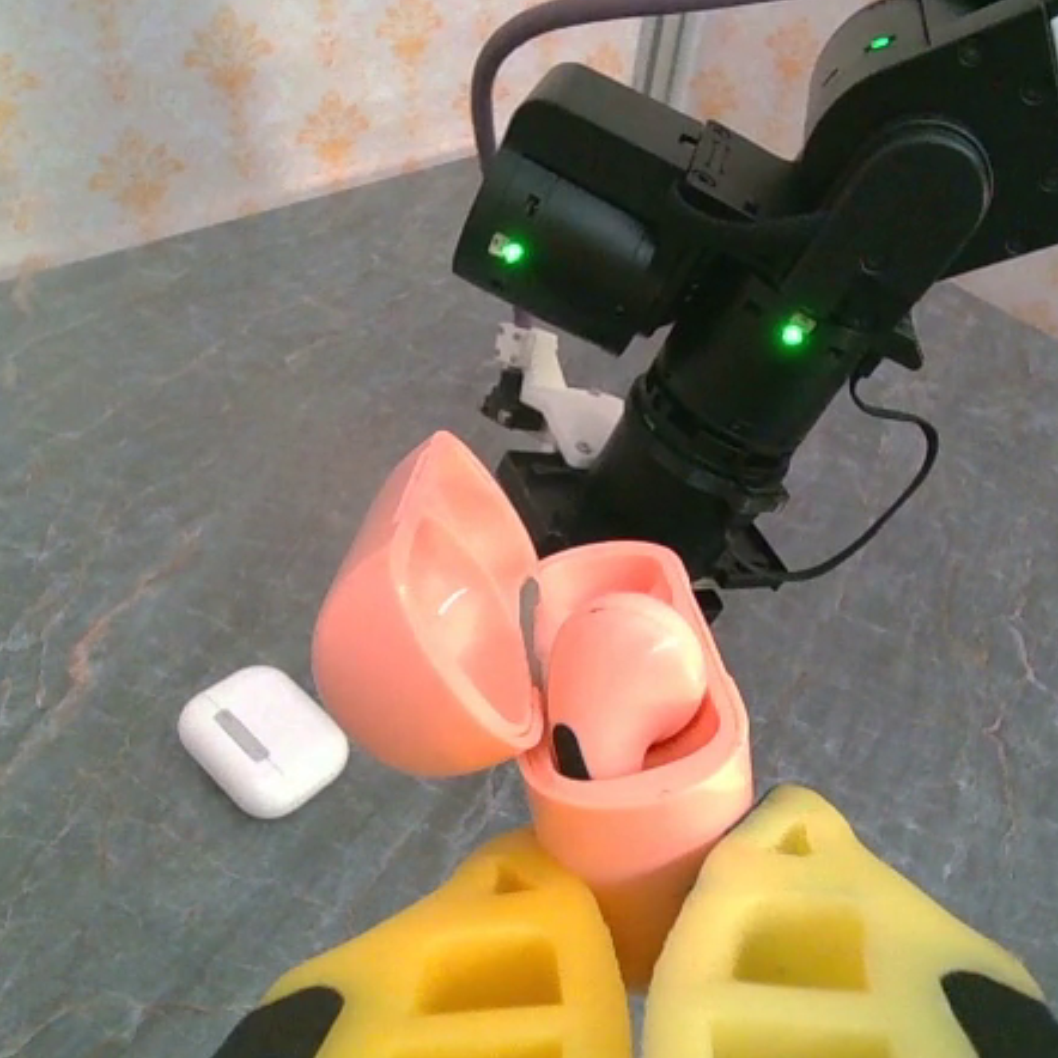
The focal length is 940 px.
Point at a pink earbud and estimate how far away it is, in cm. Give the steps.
Pixel: (625, 659)
Edges: (625, 594), (625, 774)
Apparent size = 774 - 594 = 180 px
Real size ≈ 1.6 cm
Distance = focal length × real size / apparent size = 940 × 1.6 / 180 = 8.4 cm
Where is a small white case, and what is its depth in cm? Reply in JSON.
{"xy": [257, 733], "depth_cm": 34.0}
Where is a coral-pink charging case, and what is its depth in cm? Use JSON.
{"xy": [422, 671], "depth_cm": 7.2}
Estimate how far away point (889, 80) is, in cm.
21.7
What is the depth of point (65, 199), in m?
0.552
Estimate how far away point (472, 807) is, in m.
0.357
